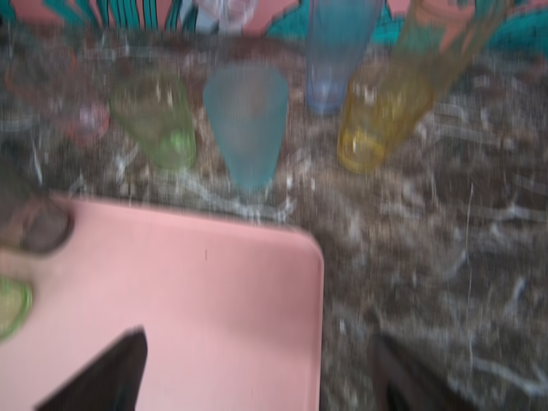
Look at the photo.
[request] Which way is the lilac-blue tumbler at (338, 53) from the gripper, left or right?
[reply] right
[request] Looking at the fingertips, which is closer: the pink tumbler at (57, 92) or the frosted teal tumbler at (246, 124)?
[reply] frosted teal tumbler
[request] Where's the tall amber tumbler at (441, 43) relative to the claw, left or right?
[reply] right
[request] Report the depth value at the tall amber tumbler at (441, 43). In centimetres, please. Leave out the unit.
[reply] 22.2
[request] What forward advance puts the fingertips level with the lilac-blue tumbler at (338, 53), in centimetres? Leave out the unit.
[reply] 27.4
